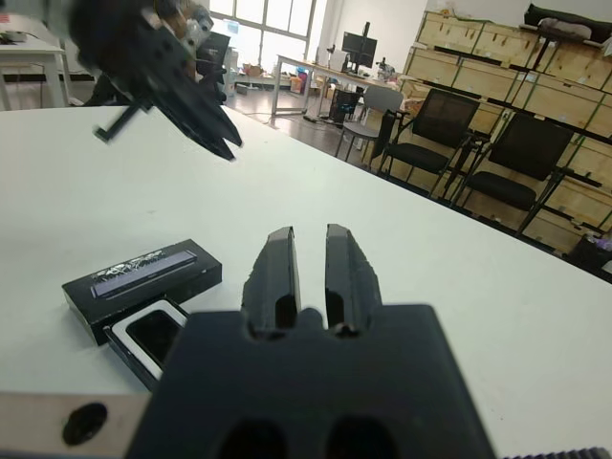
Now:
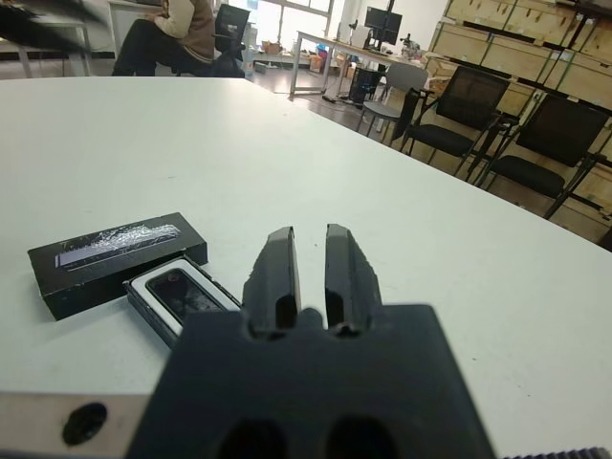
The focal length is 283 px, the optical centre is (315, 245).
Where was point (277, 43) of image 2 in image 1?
[258, 66]
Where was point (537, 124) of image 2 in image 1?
[508, 141]
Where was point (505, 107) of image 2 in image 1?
[476, 126]
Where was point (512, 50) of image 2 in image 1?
[480, 72]
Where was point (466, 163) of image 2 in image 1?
[442, 179]
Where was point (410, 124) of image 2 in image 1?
[388, 143]
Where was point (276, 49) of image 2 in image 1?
[257, 71]
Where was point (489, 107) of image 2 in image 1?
[461, 126]
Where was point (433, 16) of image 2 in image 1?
[406, 41]
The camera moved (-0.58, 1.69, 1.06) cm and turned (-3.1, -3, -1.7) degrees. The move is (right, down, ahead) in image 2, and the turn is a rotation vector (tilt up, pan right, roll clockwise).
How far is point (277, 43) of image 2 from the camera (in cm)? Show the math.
Same point in image 1: (258, 66)
Lens distortion: small
Without the rotation = (258, 66) rotated by (3.1, 3, 1.7) degrees = (277, 44)
Disparity in y = 44 − 43 = 1 px, too small to triangulate
Depth ≈ 422.0 cm
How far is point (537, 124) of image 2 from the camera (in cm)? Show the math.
Same point in image 1: (508, 141)
Lens distortion: small
Without the rotation = (508, 141) rotated by (3.1, 3, 1.7) degrees = (539, 125)
Disparity in x = 539 − 537 = 2 px, too small to triangulate
Depth ≈ 252.4 cm
